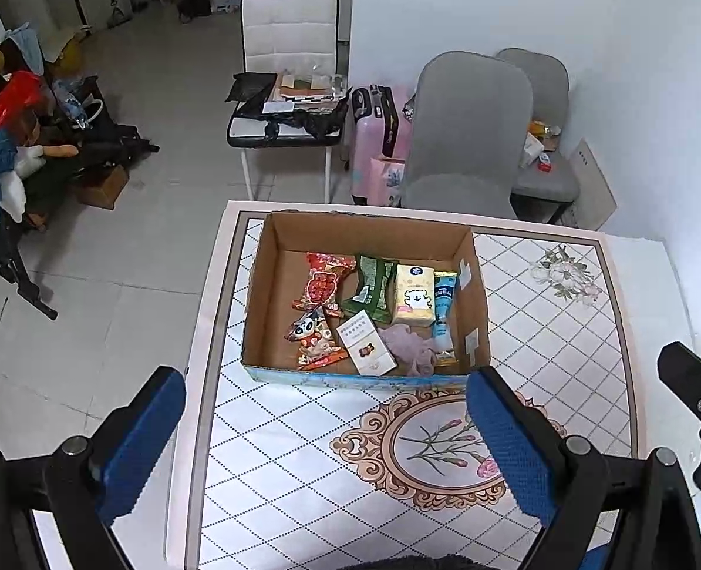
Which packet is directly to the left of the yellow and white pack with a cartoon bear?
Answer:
The green packet
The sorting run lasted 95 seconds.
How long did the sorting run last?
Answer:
95 seconds
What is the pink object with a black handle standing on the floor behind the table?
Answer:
A suitcase
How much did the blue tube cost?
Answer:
Can't tell from the photo
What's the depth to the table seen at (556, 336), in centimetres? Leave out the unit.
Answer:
59.8
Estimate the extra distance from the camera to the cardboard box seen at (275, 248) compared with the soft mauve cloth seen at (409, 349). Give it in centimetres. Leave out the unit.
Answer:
8.2
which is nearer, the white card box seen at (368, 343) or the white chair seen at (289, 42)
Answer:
white card box
